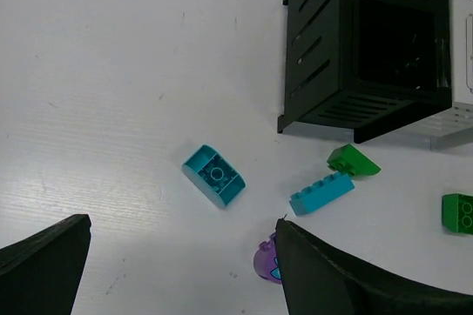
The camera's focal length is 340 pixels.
- To reach the teal curved brick near (214, 175), which way would the green wedge need to slide across the image, right or left?
= left
- right or left: where does the teal long brick near (321, 193) have to go to get to the teal curved brick near (214, 175)?
= left
- Estimate the width of the green wedge: is it below 1 centimeter?
= no
